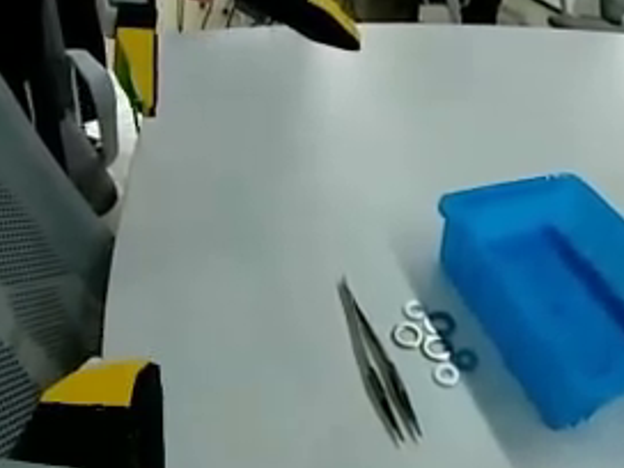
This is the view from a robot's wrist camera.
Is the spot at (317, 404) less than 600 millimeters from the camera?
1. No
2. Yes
2. Yes
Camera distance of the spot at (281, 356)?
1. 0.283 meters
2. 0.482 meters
1. 0.283 meters
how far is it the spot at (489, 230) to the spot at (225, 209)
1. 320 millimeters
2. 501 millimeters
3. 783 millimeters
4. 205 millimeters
4. 205 millimeters
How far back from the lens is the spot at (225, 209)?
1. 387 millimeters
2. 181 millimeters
1. 387 millimeters
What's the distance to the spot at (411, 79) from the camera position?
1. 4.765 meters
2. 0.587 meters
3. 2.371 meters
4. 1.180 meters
2. 0.587 meters
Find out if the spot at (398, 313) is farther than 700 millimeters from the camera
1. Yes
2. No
2. No
